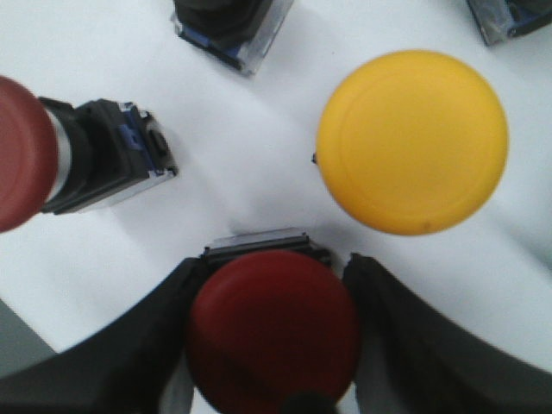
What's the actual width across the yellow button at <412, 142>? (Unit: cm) approx. 3.8 centimeters
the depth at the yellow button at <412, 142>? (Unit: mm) approx. 85 millimeters
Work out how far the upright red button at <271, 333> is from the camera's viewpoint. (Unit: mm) approx. 92 millimeters
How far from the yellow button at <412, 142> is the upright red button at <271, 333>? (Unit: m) approx. 0.050 meters
